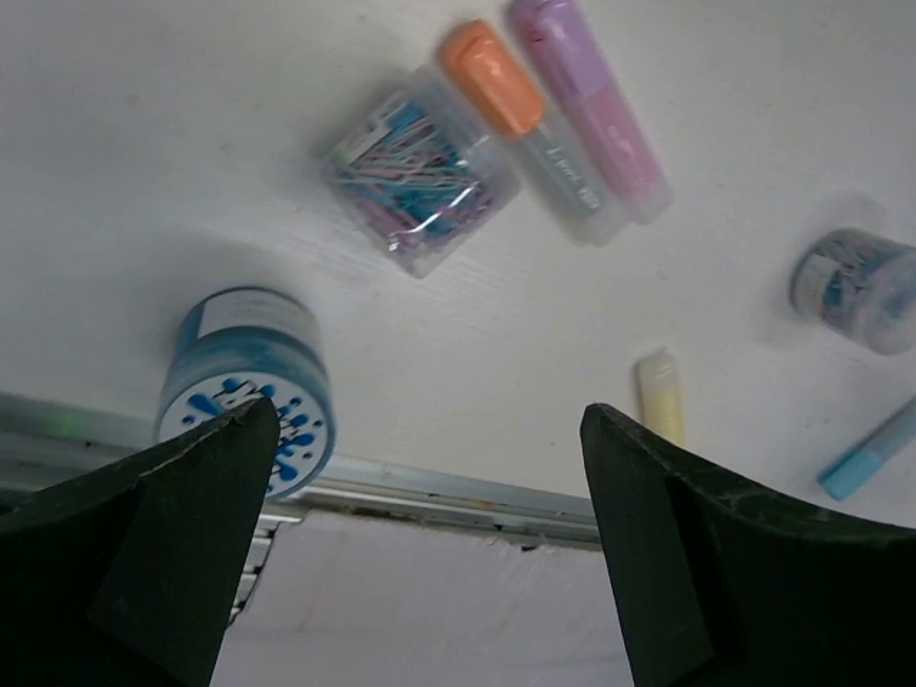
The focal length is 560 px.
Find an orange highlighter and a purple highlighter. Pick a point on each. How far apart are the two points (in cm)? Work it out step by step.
Orange highlighter: at (475, 56), depth ~ 21.3 cm
Purple highlighter: at (551, 27), depth ~ 21.5 cm
Difference in the image plane ~ 3.2 cm
Depth difference = 21.5 - 21.3 = 0.2 cm
Total distance = sqrt(difference in the image plane**2 + depth difference**2) = sqrt(3.2**2 + 0.2**2) = 3.2 cm
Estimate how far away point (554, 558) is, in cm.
40.0
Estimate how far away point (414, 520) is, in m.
0.351
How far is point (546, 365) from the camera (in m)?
0.317
